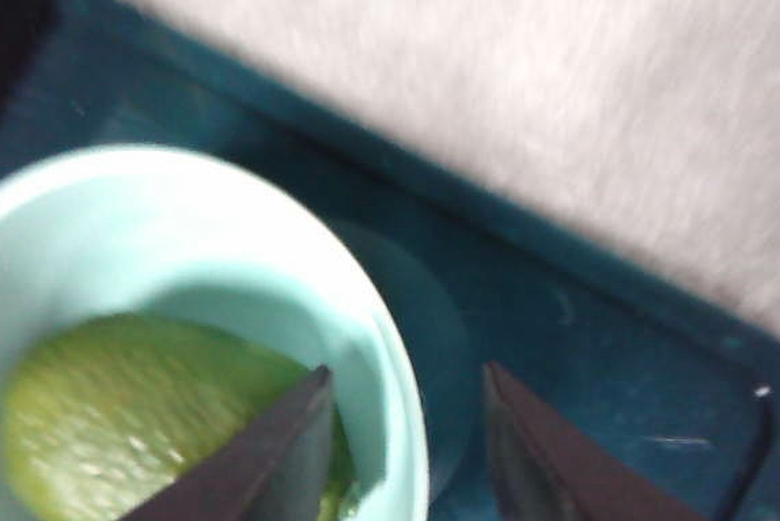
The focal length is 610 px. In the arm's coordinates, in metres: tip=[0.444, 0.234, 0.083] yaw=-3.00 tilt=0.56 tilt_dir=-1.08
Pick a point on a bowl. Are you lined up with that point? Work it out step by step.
Bowl: pixel (163, 185)
Where the gripper would land: (409, 384)
Error right in the picture ≈ -0.052 m
Error up in the picture ≈ 0.041 m
Picture right, in the arm's axes = (cos(yaw), sin(yaw)) = (cos(-3.00), sin(-3.00)) = (-0.990, -0.141)
Picture up, in the arm's axes = (-sin(yaw), cos(yaw)) = (0.141, -0.990)
Move = error right × picture right + error up × picture up = -0.052 × (-0.990, -0.141) + 0.041 × (0.141, -0.990) = (0.057, -0.033) m
Goal = tip + move = (0.444, 0.234) + (0.057, -0.033) = (0.501, 0.201) m
Distance to move = √(0.057² + (-0.033)²) = 0.066 m
Lined up (within 0.02 m)? 0.066 ≥ 0.02, so no
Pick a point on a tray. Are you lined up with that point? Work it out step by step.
Tray: pixel (571, 321)
Where the gripper would land: (409, 384)
Error right in the picture ≈ 0.034 m
Error up in the picture ≈ 0.014 m
Picture right, in the arm's axes = (cos(yaw), sin(yaw)) = (cos(-3.00), sin(-3.00)) = (-0.990, -0.141)
Picture up, in the arm's axes = (-sin(yaw), cos(yaw)) = (0.141, -0.990)
Move = error right × picture right + error up × picture up = 0.034 × (-0.990, -0.141) + 0.014 × (0.141, -0.990) = (-0.032, -0.019) m
Goal = tip + move = (0.444, 0.234) + (-0.032, -0.019) = (0.412, 0.215) m
Distance to move = √((-0.032)² + (-0.019)²) = 0.037 m
Lined up (within 0.02 m)? 0.037 ≥ 0.02, so no
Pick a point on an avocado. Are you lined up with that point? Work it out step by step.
Avocado: pixel (136, 423)
Where the gripper would land: (409, 384)
Error right in the picture ≈ -0.055 m
Error up in the picture ≈ -0.008 m
Picture right, in the arm's axes = (cos(yaw), sin(yaw)) = (cos(-3.00), sin(-3.00)) = (-0.990, -0.141)
Picture up, in the arm's axes = (-sin(yaw), cos(yaw)) = (0.141, -0.990)
Move = error right × picture right + error up × picture up = -0.055 × (-0.990, -0.141) + (-0.008) × (0.141, -0.990) = (0.053, 0.016) m
Goal = tip + move = (0.444, 0.234) + (0.053, 0.016) = (0.497, 0.250) m
Distance to move = √(0.053² + 0.016²) = 0.055 m
Lined up (within 0.02 m)? 0.055 ≥ 0.02, so no
